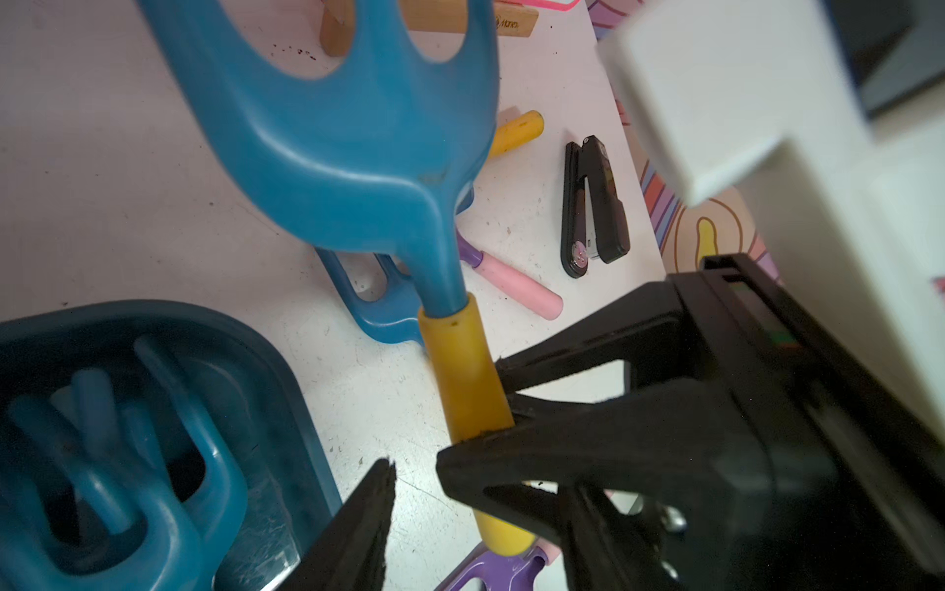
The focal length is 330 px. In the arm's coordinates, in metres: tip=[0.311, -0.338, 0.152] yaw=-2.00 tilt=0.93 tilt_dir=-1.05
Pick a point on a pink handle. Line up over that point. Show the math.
Pink handle: at (510, 279)
Going straight down, the gripper lands at: (474, 477)
Offset right in the image ≈ 0.135 m
Offset up in the image ≈ 0.106 m
Image right, in the arm's axes = (cos(yaw), sin(yaw)) = (cos(-2.00), sin(-2.00)) = (-0.416, -0.909)
Image up, in the arm's axes = (-sin(yaw), cos(yaw)) = (0.909, -0.416)
Move = offset right × image right + offset up × image up = 0.135 × (-0.416, -0.909) + 0.106 × (0.909, -0.416) = (0.040, -0.167) m
Goal = tip + move = (0.311, -0.338) + (0.040, -0.167) = (0.351, -0.505) m
Length of the move = √(0.040² + (-0.167)²) = 0.172 m
Lined up before moving (within 0.02 m)? 0.172 ≥ 0.02, so no
